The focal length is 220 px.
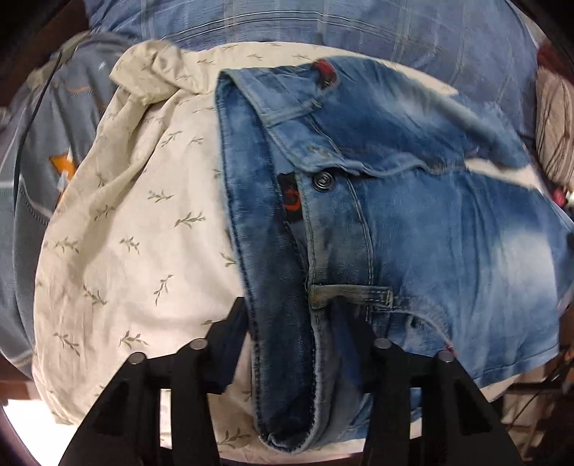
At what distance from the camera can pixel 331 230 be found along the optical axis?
0.118 m

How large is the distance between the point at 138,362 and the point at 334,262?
10.1 cm

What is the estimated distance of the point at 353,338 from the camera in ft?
0.243

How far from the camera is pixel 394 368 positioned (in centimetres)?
5.5

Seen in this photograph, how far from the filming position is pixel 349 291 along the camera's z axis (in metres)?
0.112

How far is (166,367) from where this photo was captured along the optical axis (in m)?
0.058

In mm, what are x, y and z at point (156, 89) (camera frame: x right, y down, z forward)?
(-179, -207, 212)

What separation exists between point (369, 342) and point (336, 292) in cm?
4.1

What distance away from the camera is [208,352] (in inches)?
2.55

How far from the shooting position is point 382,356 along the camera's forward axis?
0.202 ft

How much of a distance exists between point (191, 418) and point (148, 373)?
0.086ft

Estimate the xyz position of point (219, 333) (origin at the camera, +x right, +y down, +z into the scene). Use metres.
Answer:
(-0.026, 0.034, 0.075)

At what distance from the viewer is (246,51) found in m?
0.243

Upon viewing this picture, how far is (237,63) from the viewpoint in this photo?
0.773 ft

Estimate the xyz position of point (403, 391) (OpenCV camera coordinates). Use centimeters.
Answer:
(3.2, 4.2, 4.5)

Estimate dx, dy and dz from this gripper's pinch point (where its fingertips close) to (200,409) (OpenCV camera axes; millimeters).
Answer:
(-22, 8, -89)

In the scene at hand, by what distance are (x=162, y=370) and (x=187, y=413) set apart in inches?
0.92

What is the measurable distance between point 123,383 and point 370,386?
79 mm
